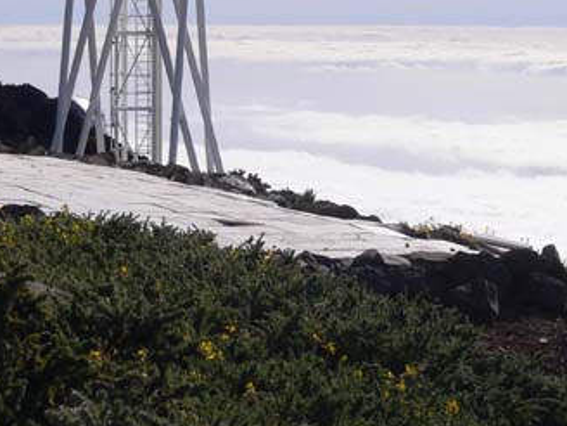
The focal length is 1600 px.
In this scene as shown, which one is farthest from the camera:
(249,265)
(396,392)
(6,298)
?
(249,265)

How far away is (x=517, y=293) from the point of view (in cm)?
991

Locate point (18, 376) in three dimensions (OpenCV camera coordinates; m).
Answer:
(-0.90, 0.55, 5.44)

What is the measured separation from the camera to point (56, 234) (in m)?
8.30

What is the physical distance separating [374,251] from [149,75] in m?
10.4

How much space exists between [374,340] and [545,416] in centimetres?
82

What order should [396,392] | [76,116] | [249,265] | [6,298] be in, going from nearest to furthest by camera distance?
[6,298]
[396,392]
[249,265]
[76,116]

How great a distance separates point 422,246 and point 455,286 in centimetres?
124

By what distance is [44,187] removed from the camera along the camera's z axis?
39.3ft

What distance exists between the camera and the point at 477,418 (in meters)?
6.61

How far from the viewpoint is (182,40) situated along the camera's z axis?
1927cm

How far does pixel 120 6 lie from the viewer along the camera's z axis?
19301 mm

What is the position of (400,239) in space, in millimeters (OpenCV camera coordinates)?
(820, 188, 11272)

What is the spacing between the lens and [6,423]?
17.4 ft

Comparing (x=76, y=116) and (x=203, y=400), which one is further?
(x=76, y=116)

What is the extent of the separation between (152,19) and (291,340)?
12615 millimetres

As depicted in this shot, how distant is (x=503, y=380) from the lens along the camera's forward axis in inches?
284

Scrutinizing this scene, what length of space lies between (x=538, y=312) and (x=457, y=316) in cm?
130

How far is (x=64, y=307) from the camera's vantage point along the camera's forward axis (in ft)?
20.8

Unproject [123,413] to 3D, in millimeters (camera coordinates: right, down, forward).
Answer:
(-481, 601, 4826)

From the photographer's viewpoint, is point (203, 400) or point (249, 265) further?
point (249, 265)

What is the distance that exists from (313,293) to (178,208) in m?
4.00

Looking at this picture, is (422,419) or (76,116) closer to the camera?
(422,419)
